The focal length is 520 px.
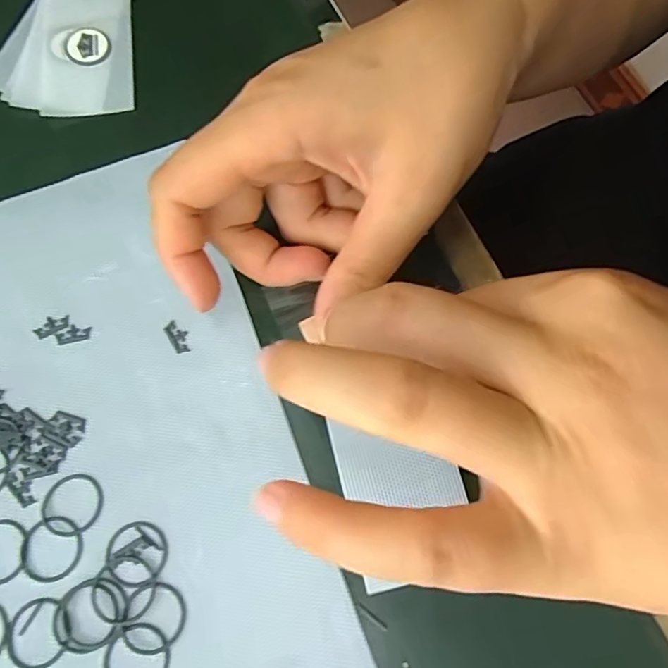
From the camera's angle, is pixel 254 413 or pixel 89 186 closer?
pixel 254 413

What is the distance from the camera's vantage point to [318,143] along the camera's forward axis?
0.519 feet

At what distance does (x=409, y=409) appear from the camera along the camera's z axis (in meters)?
0.10

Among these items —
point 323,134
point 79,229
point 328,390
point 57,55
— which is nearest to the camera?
point 328,390

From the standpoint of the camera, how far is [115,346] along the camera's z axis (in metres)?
0.20

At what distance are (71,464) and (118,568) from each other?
40 mm

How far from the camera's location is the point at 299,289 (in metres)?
0.20

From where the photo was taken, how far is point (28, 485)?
0.18 meters

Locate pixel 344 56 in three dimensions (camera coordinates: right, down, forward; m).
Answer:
(0.003, -0.083, 0.155)

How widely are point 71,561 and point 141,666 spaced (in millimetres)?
41

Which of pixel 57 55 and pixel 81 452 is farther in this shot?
pixel 57 55

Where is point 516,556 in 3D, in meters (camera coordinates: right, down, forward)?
(0.038, 0.046, 0.108)

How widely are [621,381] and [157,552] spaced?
0.15 meters

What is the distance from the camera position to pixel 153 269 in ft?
0.68

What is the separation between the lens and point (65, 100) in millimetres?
236

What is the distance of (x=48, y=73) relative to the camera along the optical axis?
0.24 meters

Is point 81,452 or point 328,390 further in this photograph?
point 81,452

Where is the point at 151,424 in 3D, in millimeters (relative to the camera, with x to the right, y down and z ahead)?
(-67, 33, 190)

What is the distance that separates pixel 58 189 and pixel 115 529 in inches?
5.64

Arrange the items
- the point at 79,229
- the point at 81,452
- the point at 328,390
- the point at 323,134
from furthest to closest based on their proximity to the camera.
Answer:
the point at 79,229
the point at 81,452
the point at 323,134
the point at 328,390

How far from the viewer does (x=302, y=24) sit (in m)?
0.26

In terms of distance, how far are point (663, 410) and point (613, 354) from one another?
15 millimetres

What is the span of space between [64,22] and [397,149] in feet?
0.64
